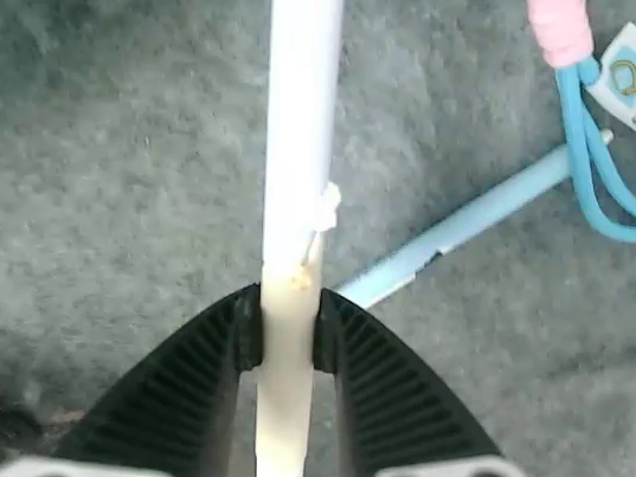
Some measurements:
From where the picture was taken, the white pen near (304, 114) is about 4 in away.
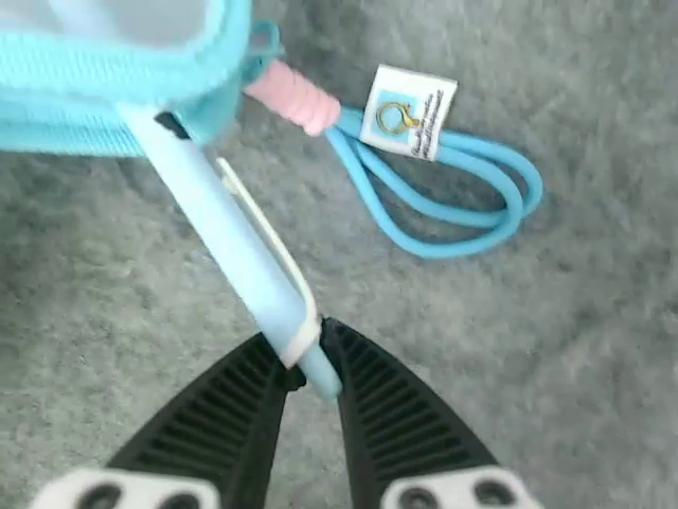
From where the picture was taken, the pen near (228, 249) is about 4 in away.
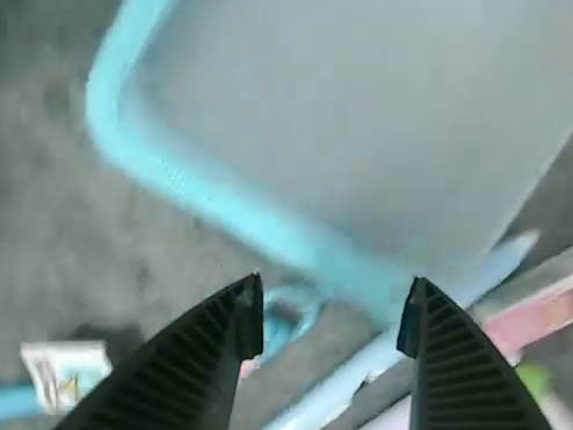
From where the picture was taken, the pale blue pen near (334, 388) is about 7 in away.
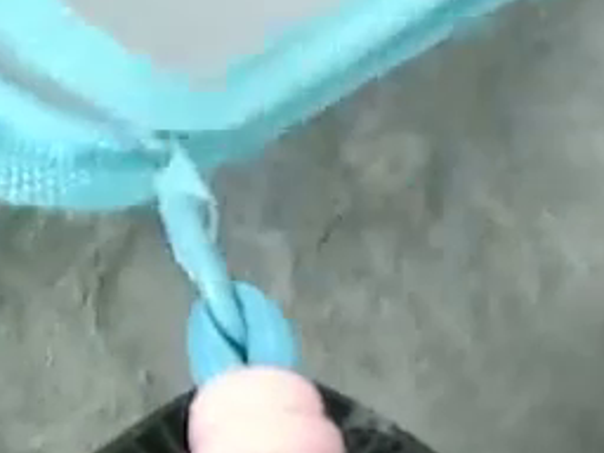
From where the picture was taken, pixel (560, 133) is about 12 in away.
